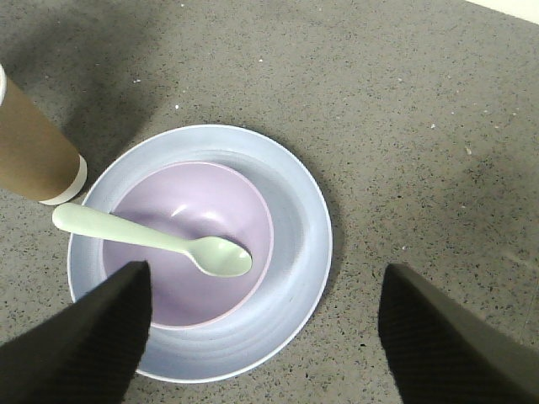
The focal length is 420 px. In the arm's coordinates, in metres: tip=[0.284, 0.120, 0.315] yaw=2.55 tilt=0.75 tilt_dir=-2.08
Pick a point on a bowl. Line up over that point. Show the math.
Bowl: at (191, 199)
Going straight down, the gripper lands at: (285, 331)
Offset right in the picture ≈ -0.084 m
Offset up in the picture ≈ 0.112 m
Picture right, in the arm's axes = (cos(yaw), sin(yaw)) = (cos(2.55), sin(2.55)) = (-0.830, 0.558)
Picture up, in the arm's axes = (-sin(yaw), cos(yaw)) = (-0.558, -0.830)
Move = offset right · picture right + offset up · picture up = -0.084 · (-0.830, 0.558) + 0.112 · (-0.558, -0.830) = (0.007, -0.140) m
Goal = tip + move = (0.284, 0.120) + (0.007, -0.140) = (0.291, -0.020) m
Distance to move = √(0.007² + (-0.140)²) = 0.140 m
Lined up already (within 0.02 m)? 0.140 ≥ 0.02, so no
